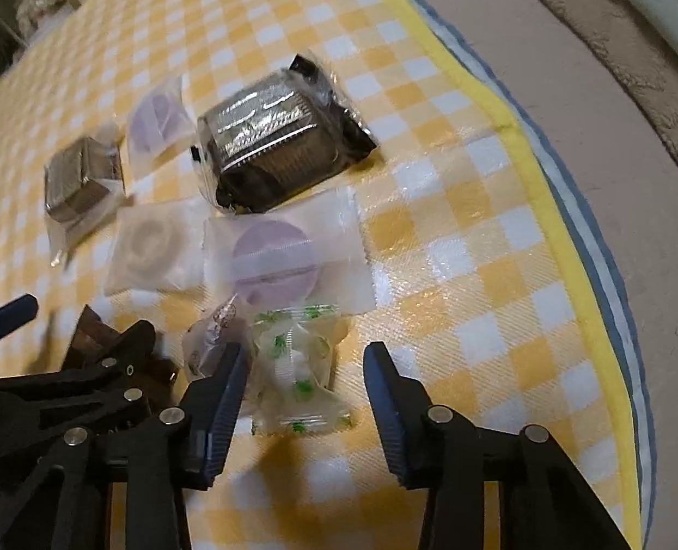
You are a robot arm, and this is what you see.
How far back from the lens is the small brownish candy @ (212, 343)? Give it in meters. 0.141 m.
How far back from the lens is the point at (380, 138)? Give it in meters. 0.161 m.
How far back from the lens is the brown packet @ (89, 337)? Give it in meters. 0.152 m.
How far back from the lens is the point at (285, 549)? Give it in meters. 0.119 m.
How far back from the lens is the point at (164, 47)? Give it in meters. 0.217 m.
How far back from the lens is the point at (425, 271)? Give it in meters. 0.145 m.
